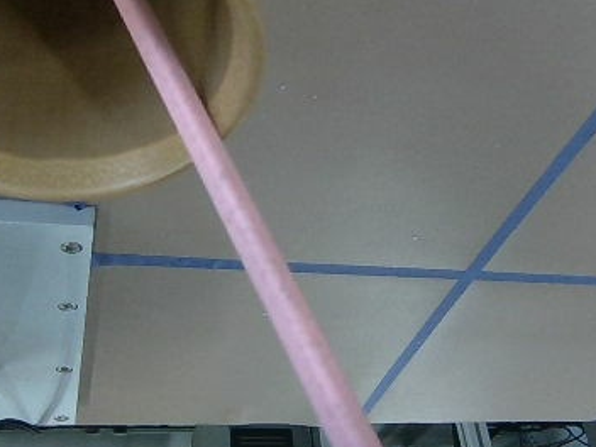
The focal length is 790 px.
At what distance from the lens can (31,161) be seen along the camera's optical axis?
17.6 centimetres

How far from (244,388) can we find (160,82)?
1.504ft

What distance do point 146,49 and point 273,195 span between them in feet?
0.787

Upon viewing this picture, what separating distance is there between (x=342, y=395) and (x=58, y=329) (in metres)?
0.365

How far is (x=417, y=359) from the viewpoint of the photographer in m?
0.583

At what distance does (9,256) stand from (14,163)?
0.244 meters

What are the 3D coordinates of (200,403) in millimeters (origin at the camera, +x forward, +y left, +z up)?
(607, 75, -138)

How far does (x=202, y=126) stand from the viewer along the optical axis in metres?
0.157

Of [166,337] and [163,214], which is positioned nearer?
[163,214]

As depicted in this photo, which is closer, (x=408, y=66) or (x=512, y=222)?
(x=408, y=66)

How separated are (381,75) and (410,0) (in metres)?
0.040

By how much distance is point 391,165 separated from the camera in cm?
39.1

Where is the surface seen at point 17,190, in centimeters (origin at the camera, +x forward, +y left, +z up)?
(17.3, 6.2, 0.7)

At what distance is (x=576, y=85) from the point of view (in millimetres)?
358

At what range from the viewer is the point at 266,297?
145mm

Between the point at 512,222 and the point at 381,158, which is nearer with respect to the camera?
the point at 381,158

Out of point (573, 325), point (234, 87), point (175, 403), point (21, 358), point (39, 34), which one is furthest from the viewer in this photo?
point (175, 403)

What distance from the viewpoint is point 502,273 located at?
492mm

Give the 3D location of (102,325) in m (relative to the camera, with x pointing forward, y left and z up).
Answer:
(0.491, 0.122, -0.064)

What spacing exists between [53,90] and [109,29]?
2.2 centimetres

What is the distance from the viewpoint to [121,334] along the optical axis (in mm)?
502

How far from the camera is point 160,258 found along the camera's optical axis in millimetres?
436

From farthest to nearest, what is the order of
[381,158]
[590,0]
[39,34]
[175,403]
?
[175,403] → [381,158] → [590,0] → [39,34]
